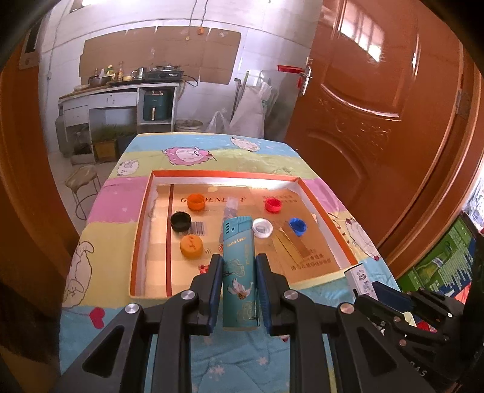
[request] Suppose the image were accidentally flipped horizontally. Would the black cap at <180, 221> then show up to the left or right of the red cap at <273, 203>?
[reply] right
[request] If the arm picks up the orange cap at <190, 243> and sets it down on the red cap at <273, 203>, is its sideways motion in the image rightward?
[reply] yes
[request] From the camera's view, the space between the white cap at <263, 228> and the black cap at <180, 221> lies on which side of the white cap at <263, 228>, right or left?
[reply] left
